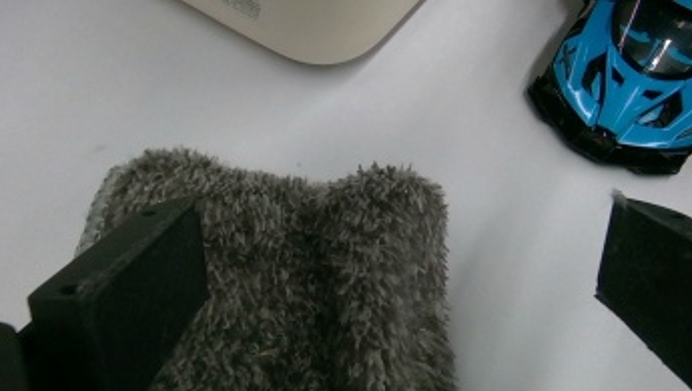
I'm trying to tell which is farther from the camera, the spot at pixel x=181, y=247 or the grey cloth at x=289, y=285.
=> The grey cloth at x=289, y=285 sits farther back.
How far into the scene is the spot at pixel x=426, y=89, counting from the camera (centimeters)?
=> About 19.2 cm.
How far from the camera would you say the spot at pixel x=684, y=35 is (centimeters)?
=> Close to 16.8 cm.
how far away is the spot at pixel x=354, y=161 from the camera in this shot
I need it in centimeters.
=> Somewhere near 17.7 cm.
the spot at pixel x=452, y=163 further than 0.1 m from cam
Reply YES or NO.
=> YES.
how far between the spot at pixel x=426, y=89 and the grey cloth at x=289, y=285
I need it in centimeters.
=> Around 10.6 cm.
